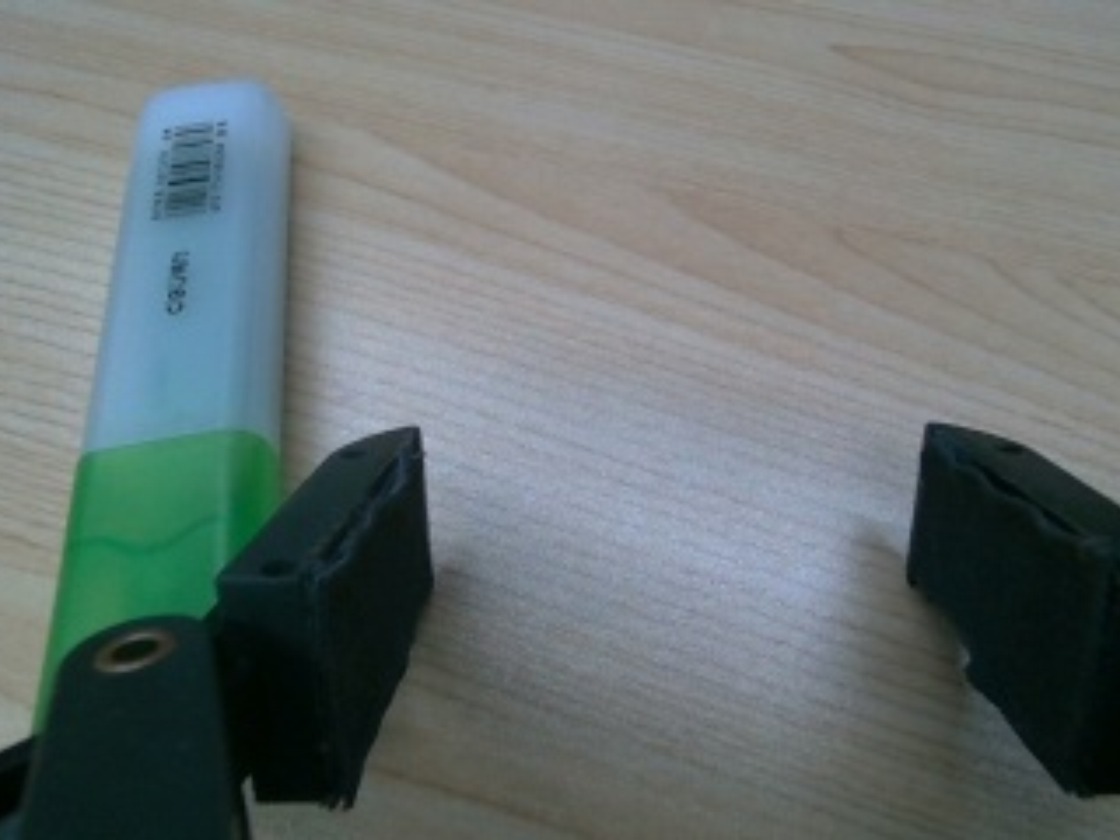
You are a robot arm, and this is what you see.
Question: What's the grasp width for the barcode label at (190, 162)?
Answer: 0.4 inches

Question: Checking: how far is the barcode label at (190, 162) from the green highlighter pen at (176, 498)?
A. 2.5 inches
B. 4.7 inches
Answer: A. 2.5 inches

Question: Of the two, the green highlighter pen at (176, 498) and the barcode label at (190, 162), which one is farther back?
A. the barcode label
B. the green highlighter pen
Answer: A. the barcode label

